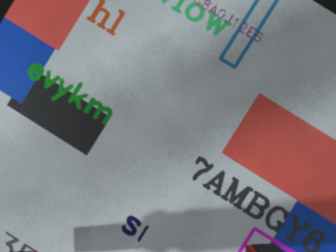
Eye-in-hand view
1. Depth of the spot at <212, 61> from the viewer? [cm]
13.6 centimetres
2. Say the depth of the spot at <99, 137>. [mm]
132 millimetres
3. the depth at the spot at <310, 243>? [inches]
5.5 inches
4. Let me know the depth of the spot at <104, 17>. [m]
0.132 metres
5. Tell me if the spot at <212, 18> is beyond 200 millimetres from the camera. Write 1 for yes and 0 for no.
0
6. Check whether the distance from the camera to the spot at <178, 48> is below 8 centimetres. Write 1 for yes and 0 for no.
0
